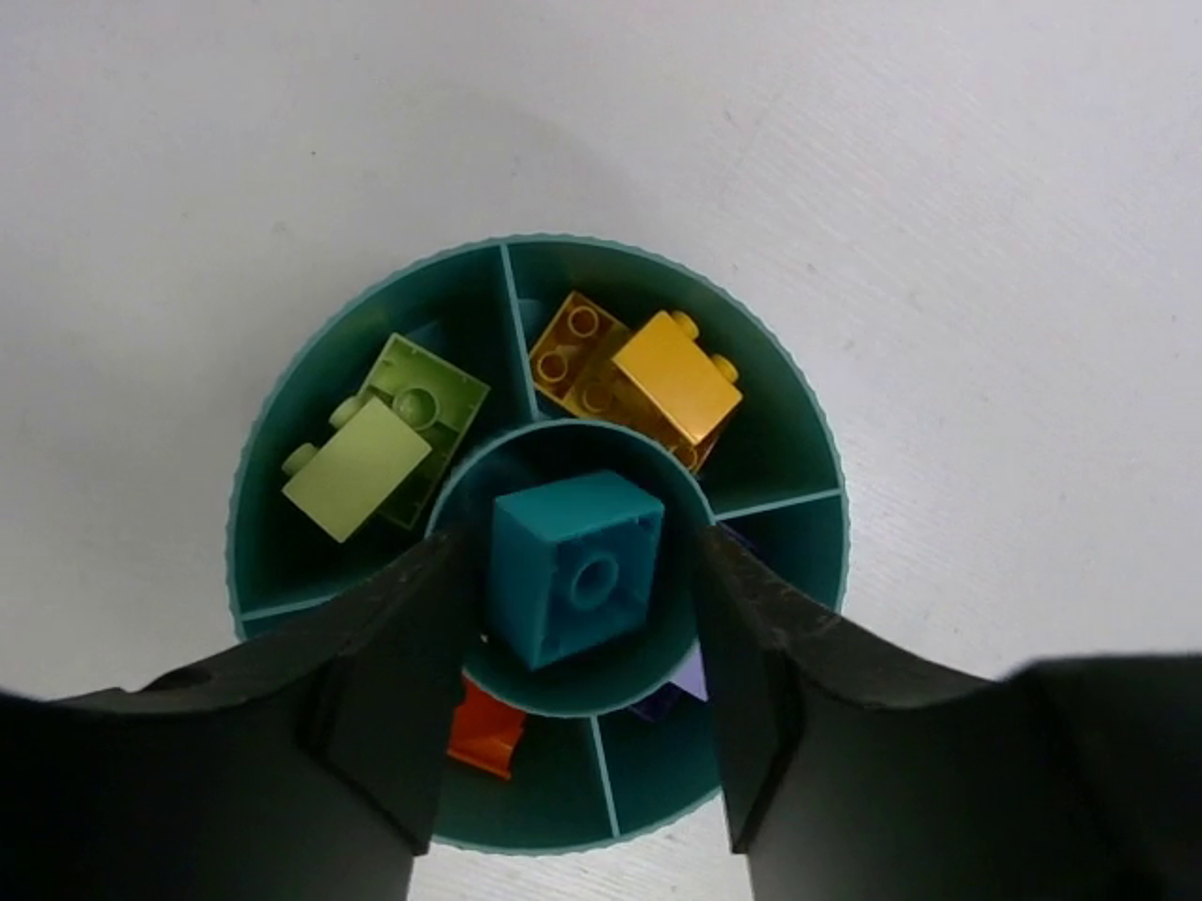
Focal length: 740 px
Prompt: If you stood behind the camera looking the way it points, which hand would be on the side of the yellow-green lego near [344, 479]: right or left?
Response: left

Prompt: Approaching the yellow-green lego near [344, 479] to sweep it over to the small teal lego near [573, 539]: come at it from the left or right, in camera terms?
Response: left

